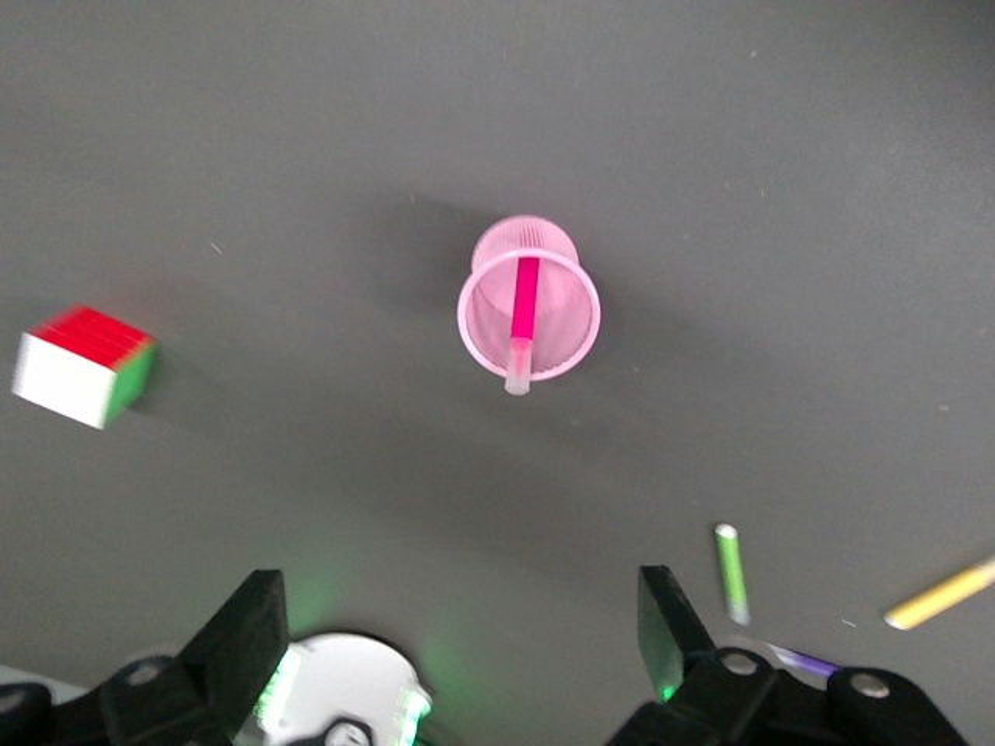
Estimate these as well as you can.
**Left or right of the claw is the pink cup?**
right

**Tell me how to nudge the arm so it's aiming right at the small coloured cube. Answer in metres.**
0.300 left and 0.049 up

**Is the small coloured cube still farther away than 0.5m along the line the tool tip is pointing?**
Nope.

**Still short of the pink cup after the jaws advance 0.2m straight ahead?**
Yep.

